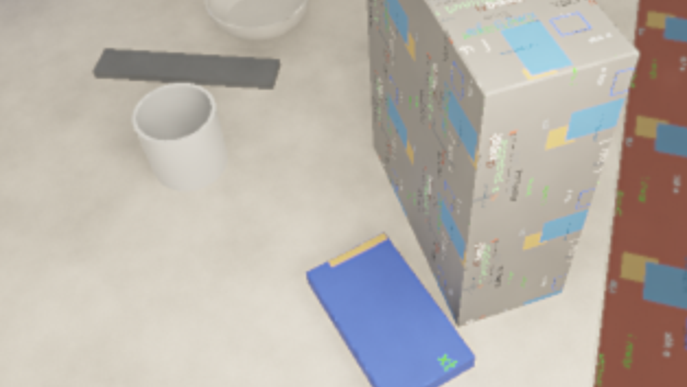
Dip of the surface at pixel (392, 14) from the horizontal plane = 90°
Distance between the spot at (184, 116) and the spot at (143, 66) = 71mm
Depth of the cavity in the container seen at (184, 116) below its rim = 41mm
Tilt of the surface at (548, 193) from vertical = 0°
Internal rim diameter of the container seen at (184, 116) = 42mm
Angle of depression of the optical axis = 52°
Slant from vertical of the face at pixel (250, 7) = 88°
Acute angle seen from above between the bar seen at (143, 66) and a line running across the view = 9°
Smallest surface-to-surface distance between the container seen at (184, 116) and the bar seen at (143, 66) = 42mm
